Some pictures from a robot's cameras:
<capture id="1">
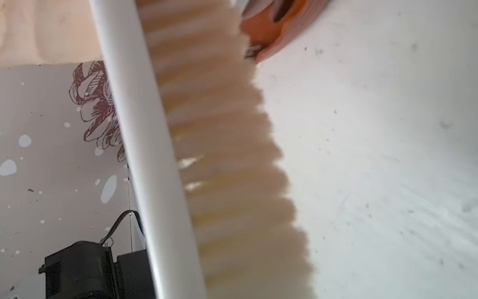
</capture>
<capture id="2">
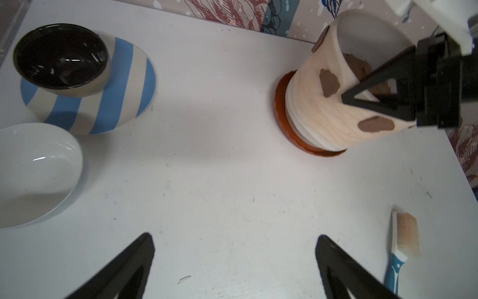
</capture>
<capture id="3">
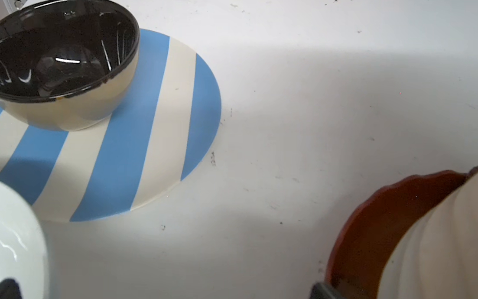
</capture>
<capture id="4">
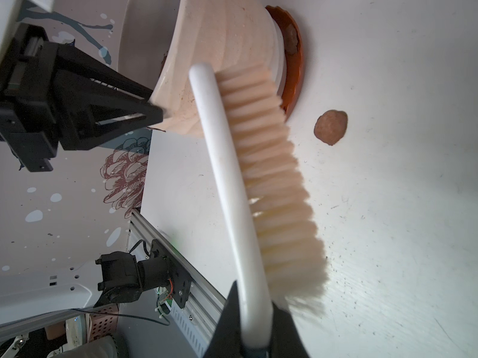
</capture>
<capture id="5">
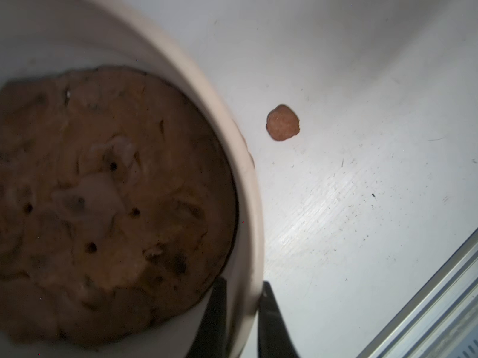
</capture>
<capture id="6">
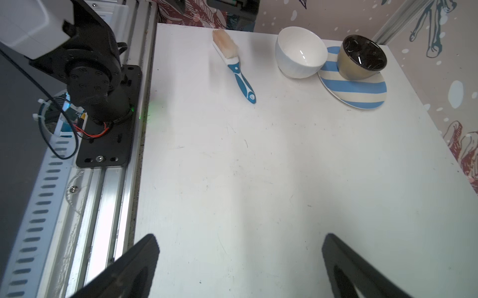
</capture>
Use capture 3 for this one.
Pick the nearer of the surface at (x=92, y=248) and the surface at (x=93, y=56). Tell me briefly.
Looks like the surface at (x=92, y=248).
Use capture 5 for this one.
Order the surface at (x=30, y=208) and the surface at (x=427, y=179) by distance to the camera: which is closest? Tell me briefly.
The surface at (x=30, y=208).
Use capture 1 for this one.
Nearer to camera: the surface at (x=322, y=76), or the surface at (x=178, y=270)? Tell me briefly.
The surface at (x=178, y=270).
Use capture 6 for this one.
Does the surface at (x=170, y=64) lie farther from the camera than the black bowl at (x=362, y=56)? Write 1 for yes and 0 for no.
0
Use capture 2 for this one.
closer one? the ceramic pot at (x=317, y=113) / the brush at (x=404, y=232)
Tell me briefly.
The closer one is the ceramic pot.
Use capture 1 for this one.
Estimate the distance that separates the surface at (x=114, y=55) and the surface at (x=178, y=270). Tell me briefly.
About 1.6 inches apart.
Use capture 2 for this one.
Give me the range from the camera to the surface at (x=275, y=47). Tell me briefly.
I'd say 18.3 inches.
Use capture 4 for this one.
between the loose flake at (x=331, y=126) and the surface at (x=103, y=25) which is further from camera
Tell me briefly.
The surface at (x=103, y=25) is further.
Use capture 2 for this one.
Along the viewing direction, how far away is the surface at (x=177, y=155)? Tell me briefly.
That's 12.1 inches.
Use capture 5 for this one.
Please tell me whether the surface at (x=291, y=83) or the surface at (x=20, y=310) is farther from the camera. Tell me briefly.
I think the surface at (x=291, y=83).
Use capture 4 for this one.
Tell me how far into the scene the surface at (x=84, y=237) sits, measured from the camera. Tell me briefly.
26.5 inches from the camera.
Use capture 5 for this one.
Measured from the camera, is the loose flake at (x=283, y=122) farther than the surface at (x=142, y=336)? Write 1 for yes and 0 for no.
1
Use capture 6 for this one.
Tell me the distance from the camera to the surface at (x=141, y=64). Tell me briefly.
Around 14.1 inches.
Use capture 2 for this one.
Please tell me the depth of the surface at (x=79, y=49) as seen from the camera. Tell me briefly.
The depth is 11.0 inches.
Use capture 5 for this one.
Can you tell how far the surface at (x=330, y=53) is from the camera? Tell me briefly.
I'd estimate 9.7 inches.
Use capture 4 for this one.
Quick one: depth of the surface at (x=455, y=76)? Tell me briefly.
Maybe 6.5 inches.
